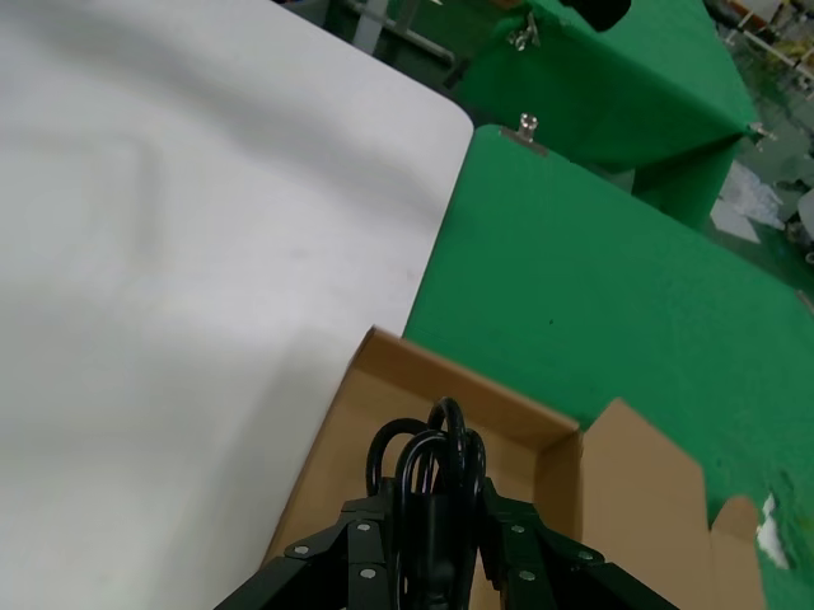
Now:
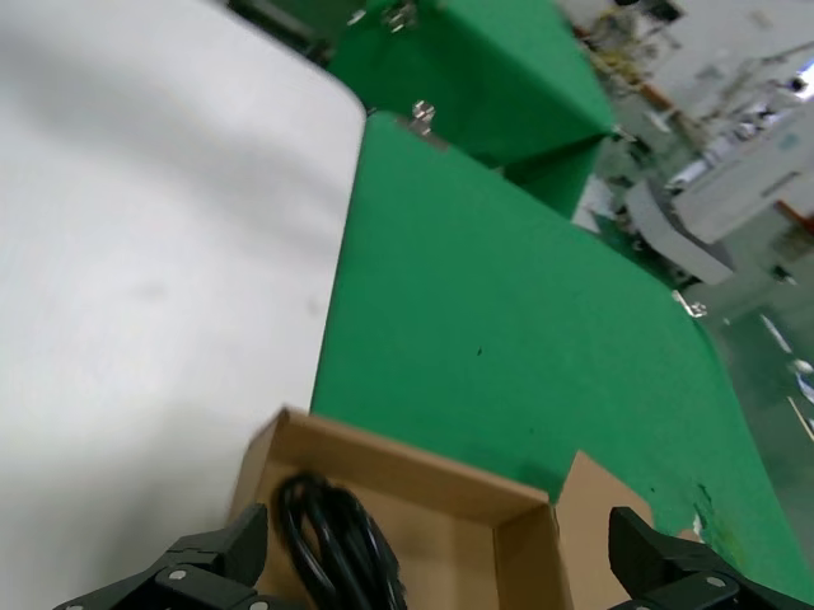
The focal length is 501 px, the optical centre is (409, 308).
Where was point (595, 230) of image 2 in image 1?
[754, 239]
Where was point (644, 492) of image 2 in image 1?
[706, 462]
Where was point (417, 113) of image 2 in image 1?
[524, 124]
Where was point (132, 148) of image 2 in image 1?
[293, 158]
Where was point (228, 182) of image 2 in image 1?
[356, 181]
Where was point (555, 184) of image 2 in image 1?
[685, 188]
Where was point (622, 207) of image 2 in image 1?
[793, 215]
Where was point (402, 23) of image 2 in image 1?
[525, 43]
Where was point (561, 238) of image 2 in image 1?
[659, 234]
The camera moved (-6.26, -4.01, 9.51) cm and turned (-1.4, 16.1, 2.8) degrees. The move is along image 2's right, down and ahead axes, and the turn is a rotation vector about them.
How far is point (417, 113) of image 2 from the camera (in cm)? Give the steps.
Same point in image 1: (524, 124)
Lens distortion: small
Without the rotation = (524, 124) rotated by (1.4, -16.1, -2.8) degrees = (372, 112)
Parallax in x = 372 - 417 = -45 px
Pixels from centre = 372 - 409 = -37 px
Depth = (focal length * move right - pixels from centre * move ahead) / parallax = (501 * (-6.26) - (-37) * 9.51) / (-45) = (-3136.26 - (-351.87)) / (-45) = -2784.39 / (-45) = 61.9 cm
